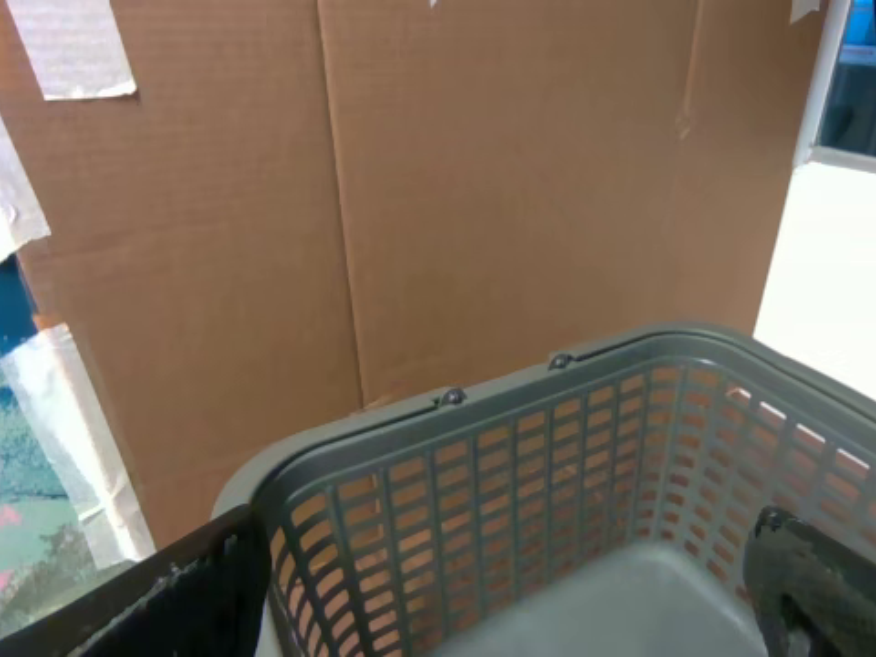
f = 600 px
How much space is there between your fingertips and the grey basket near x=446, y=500? About 35.5 cm
Find the left/right offset of the cardboard box near x=404, y=190 relative to the tips of the gripper. Left by 8.1 cm
Given the gripper's current pointing direction, how far ahead of the fingertips is the cardboard box near x=404, y=190? About 40.8 cm
